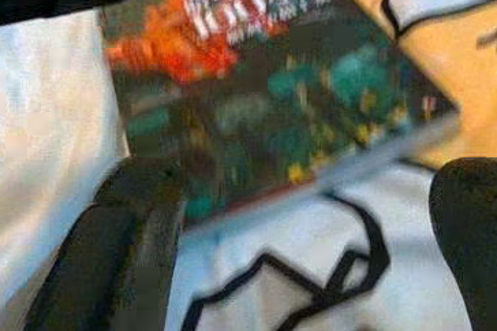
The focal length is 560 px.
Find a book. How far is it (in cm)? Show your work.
Pixel: (257, 77)
Endpoints: (125, 137), (375, 24)
Size in pixels = sqrt((375 - 125)^2 + (137 - 24)^2) = 274 px
Actual size: about 13.7 cm
Depth = focal length * actual size / size in pixels = 560 * 13.7 / 274 = 28.0 cm
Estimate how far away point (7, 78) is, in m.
0.320
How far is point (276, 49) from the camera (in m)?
0.288
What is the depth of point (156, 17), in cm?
33.6
